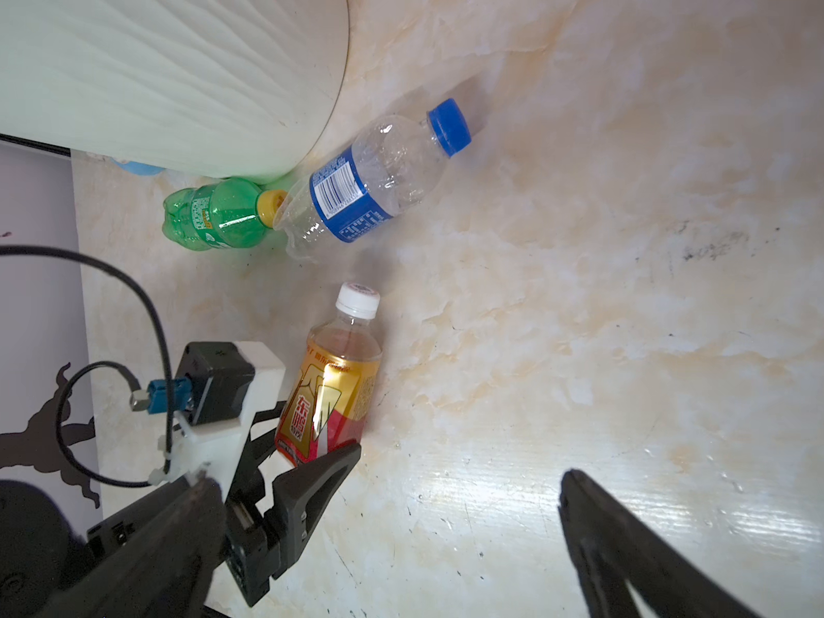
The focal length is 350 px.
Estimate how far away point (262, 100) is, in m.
0.26
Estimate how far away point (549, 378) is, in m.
0.22
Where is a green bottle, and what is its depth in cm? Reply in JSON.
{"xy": [224, 213], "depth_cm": 31.2}
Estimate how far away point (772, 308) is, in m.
0.17
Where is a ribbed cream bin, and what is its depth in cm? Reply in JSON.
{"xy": [190, 86], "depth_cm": 22.1}
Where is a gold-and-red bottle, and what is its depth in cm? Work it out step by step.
Pixel: (320, 423)
Opposite edges: (301, 366), (372, 390)
Size in pixels = √((372 − 301)² + (390 − 366)²) = 75 px
Real size ≈ 5.4 cm
Distance = focal length × real size / size in pixels = 350 × 5.4 / 75 = 25.2 cm
